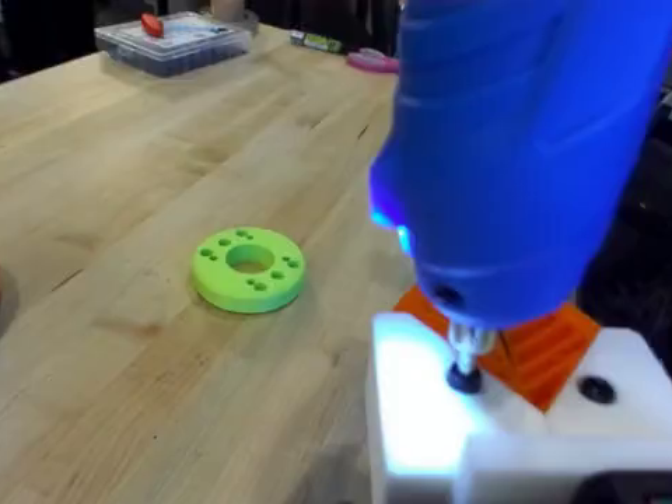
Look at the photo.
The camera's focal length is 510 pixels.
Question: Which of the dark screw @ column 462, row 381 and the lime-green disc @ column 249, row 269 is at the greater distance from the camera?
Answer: lime-green disc

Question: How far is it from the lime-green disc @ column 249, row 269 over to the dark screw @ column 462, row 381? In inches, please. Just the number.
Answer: 11.8

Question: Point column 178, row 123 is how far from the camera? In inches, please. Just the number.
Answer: 24.5

